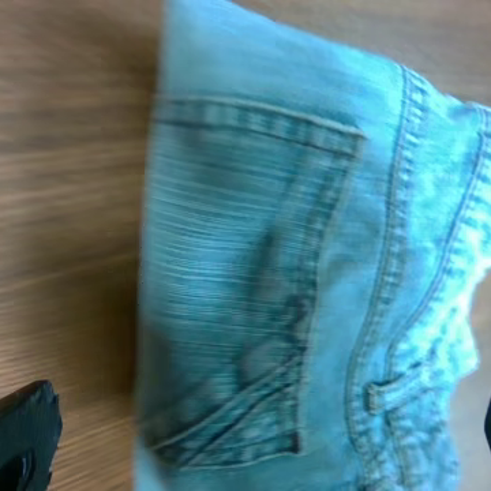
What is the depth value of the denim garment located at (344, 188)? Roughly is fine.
Somewhere near 15cm.
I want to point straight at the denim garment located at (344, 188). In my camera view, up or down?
I'd say up.
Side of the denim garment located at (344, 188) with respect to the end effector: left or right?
The answer is right.
